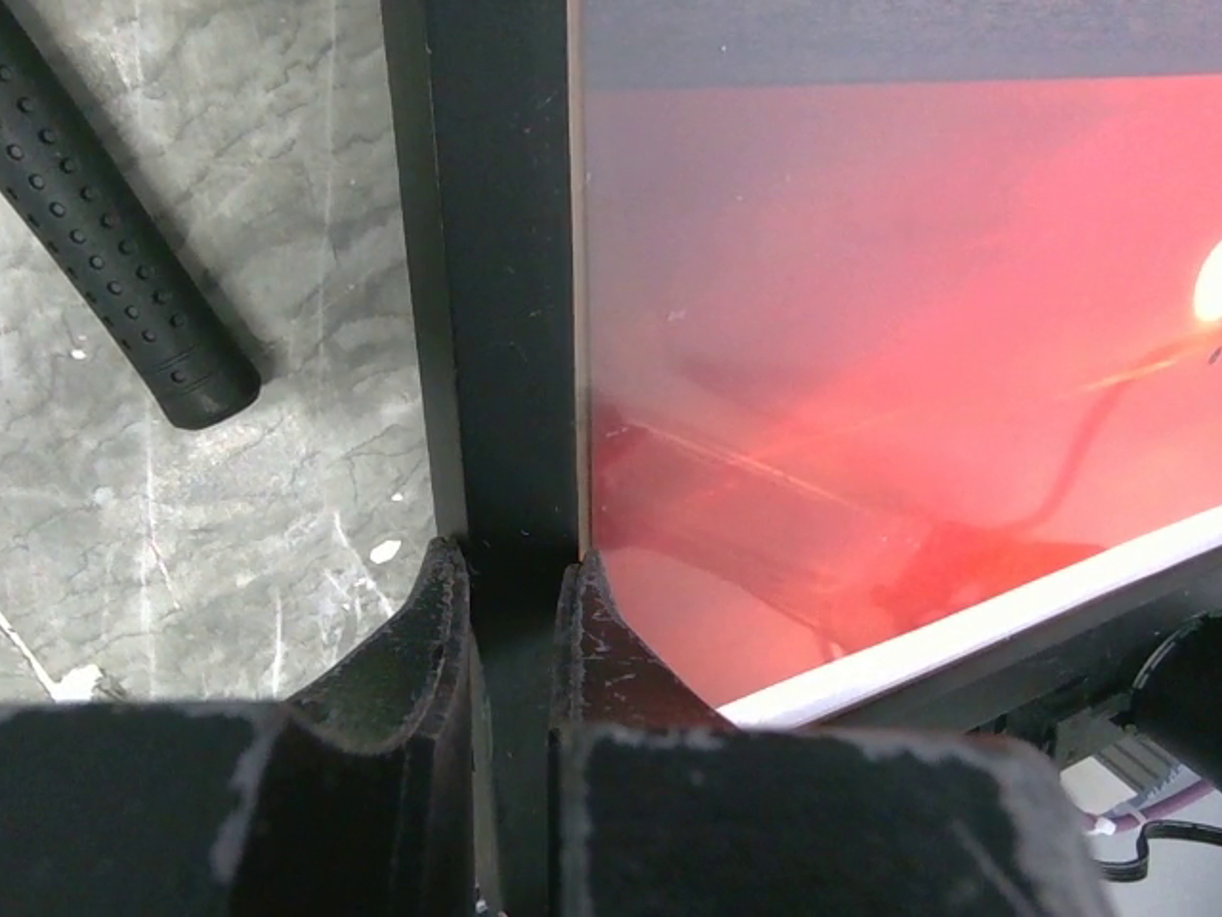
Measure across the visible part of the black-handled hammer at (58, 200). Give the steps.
Actual size ≈ 1.8 cm
Edges: (26, 224), (111, 162)
Size in pixels = √((111 - 26)² + (224 - 162)²) = 105 px
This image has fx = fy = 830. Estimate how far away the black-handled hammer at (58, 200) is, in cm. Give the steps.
Distance = focal length · actual size / size in pixels = 830 · 1.8 / 105 = 14.2 cm
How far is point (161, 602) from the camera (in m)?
0.196
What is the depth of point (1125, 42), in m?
0.165
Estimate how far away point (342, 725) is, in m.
0.071
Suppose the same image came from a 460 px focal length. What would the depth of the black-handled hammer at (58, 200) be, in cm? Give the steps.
Distance = focal length · actual size / size in pixels = 460 · 1.8 / 105 = 7.9 cm
